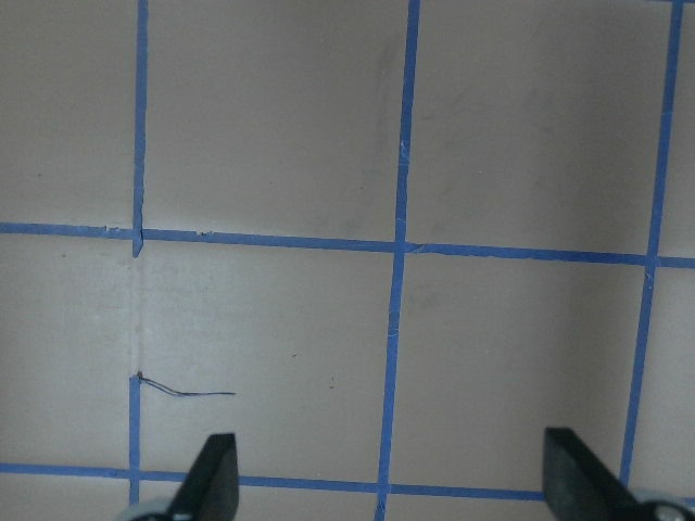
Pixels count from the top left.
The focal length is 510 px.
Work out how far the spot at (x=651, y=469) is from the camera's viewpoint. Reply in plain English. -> Looking through the camera, the spot at (x=651, y=469) is about 49.8 cm away.
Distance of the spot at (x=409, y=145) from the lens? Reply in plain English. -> The range from the camera to the spot at (x=409, y=145) is 46.5 cm.
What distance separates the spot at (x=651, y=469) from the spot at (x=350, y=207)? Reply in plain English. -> Between the spot at (x=651, y=469) and the spot at (x=350, y=207), the distance is 39.4 cm.
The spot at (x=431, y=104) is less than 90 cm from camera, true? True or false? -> true
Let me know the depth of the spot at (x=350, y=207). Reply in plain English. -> Looking through the camera, the spot at (x=350, y=207) is about 47.1 cm away.
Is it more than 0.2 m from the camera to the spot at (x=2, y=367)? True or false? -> true
